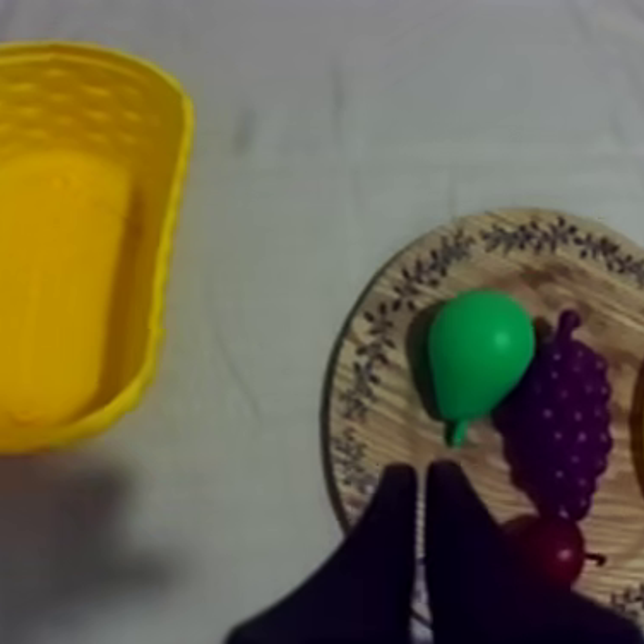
Operator: Give the pixel coordinates of the grapes.
Robot: (562, 420)
Operator: Point to the board.
Robot: (360, 377)
Operator: depth from camera for the pear
Give it in m.
Robot: 0.396 m.
Operator: Where in the image can you see the basket?
Robot: (0, 240)
